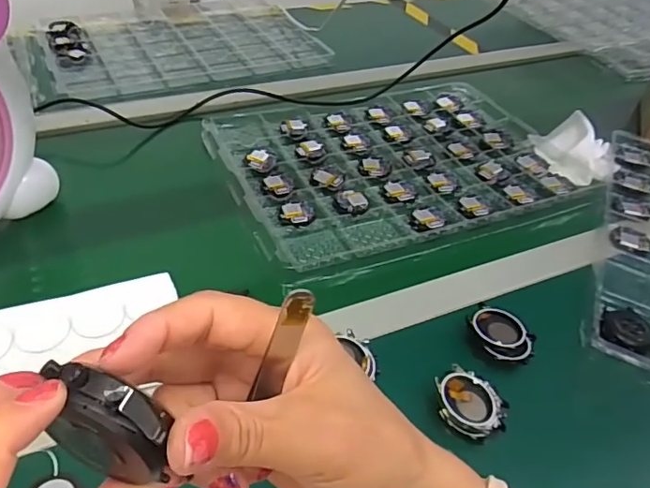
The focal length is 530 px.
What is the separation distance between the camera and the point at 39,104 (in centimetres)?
71.0

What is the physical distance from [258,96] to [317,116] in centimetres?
10.3

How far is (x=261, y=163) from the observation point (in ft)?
2.171

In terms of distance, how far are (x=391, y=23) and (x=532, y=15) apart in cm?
26.6

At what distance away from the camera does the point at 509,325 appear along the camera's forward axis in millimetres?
482

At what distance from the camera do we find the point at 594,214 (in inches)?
25.66

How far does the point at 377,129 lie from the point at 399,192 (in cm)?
14.6

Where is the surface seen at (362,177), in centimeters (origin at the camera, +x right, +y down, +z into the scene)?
(4.7, -8.3, 66.7)

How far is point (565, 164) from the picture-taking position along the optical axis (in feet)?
2.399

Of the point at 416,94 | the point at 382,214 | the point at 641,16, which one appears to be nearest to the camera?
the point at 382,214

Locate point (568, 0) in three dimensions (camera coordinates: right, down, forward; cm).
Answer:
(48.4, -48.6, 109.2)

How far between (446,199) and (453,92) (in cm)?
27.7

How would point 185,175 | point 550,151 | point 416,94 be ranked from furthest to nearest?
point 416,94 > point 550,151 > point 185,175

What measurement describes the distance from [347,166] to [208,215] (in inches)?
7.36

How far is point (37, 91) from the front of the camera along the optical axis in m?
0.732

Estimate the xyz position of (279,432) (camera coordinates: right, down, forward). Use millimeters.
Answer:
(-14, 58, 162)

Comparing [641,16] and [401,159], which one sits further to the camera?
[641,16]

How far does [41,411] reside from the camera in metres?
0.134

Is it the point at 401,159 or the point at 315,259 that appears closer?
the point at 315,259

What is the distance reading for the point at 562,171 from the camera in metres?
0.721

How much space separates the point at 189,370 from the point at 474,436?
0.299 metres

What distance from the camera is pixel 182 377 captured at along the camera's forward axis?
19.0 cm
